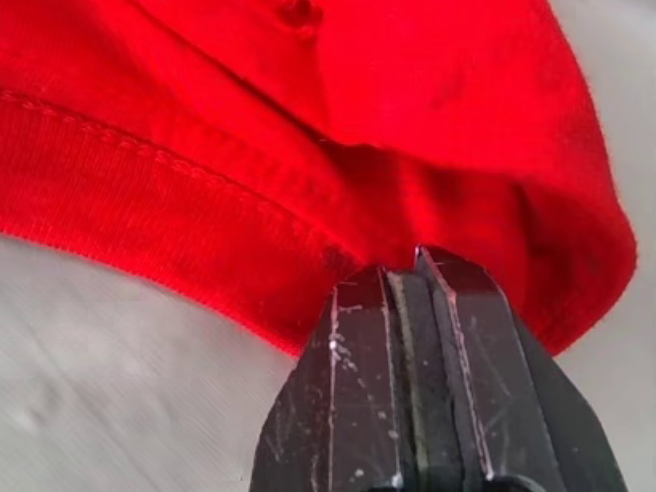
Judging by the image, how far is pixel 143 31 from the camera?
0.297ft

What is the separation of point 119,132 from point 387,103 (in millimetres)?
36

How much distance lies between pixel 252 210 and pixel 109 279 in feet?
0.077

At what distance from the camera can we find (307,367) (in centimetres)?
6.7

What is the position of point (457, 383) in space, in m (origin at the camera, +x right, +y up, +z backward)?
(0.013, -0.013, -0.061)

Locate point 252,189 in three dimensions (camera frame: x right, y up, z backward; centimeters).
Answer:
(-1.0, 0.8, -8.9)

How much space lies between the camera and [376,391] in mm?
60

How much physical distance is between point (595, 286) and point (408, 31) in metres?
0.051

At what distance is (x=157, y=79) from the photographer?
0.090m

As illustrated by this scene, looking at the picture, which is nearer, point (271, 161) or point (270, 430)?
point (270, 430)

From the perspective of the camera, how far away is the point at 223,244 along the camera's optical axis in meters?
0.091

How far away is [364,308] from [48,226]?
4.5cm

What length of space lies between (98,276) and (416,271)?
1.81 inches

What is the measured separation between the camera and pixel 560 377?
2.54 inches

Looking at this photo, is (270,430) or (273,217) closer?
(270,430)

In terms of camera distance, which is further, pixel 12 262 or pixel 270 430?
pixel 12 262

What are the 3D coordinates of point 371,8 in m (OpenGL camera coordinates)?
(0.006, 0.033, -0.087)

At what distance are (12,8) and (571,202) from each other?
0.269ft

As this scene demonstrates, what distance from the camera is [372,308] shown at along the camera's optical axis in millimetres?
71

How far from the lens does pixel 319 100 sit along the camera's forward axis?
0.095 m

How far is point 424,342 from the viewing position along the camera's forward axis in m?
0.065
